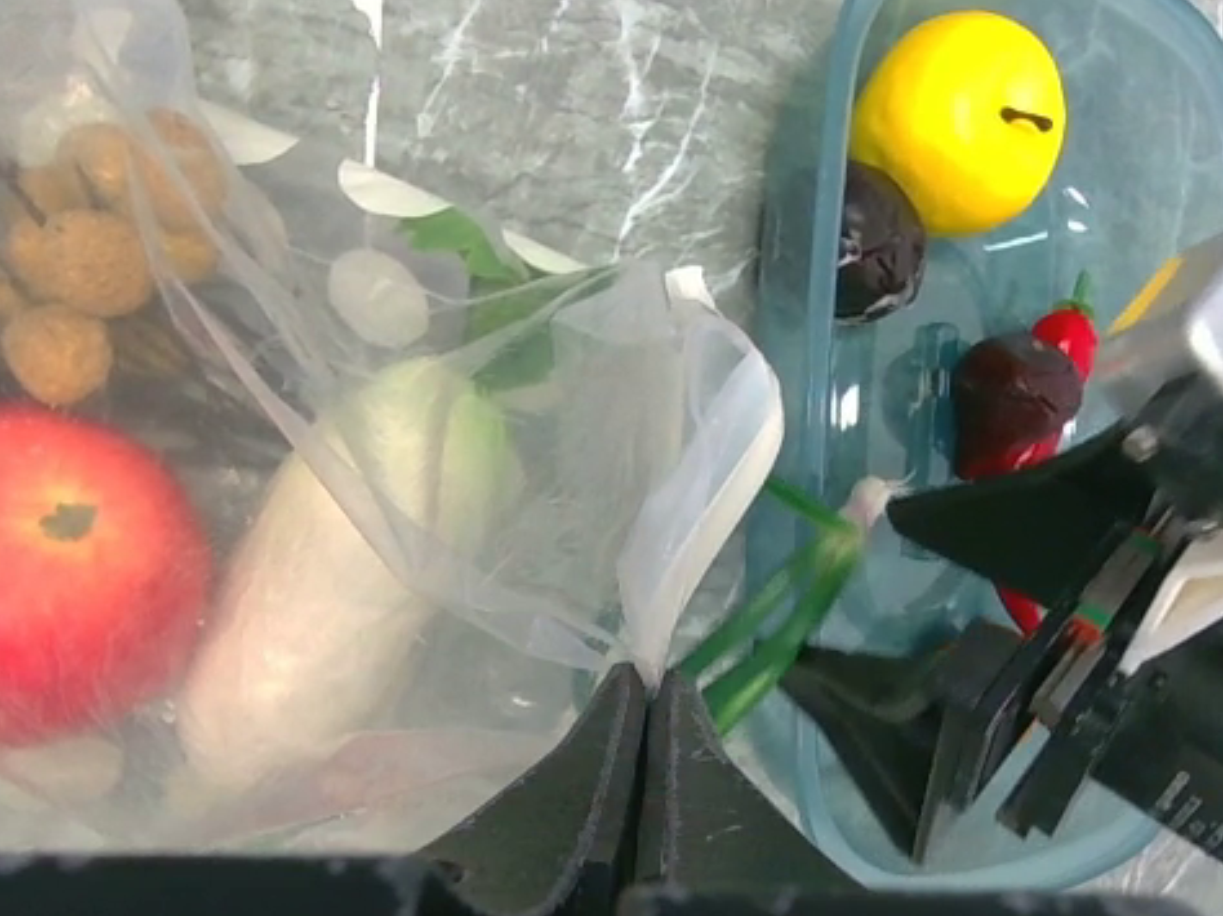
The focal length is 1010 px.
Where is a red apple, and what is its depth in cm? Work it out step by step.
Location: (39, 543)
Opposite edges: (43, 411), (43, 739)
Span in pixels = 739 - 411 = 328 px
Physical span ≈ 8.0 cm
Depth = focal length * physical span / span in pixels = 1010 * 8.0 / 328 = 24.6 cm
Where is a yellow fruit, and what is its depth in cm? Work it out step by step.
Location: (963, 117)
Opposite edges: (893, 47), (1040, 189)
Span in pixels = sqrt((1040 - 893)^2 + (189 - 47)^2) = 204 px
Physical span ≈ 7.8 cm
Depth = focal length * physical span / span in pixels = 1010 * 7.8 / 204 = 38.6 cm
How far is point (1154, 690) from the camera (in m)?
0.225
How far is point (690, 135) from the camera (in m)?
0.370
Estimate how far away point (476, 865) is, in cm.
7.7
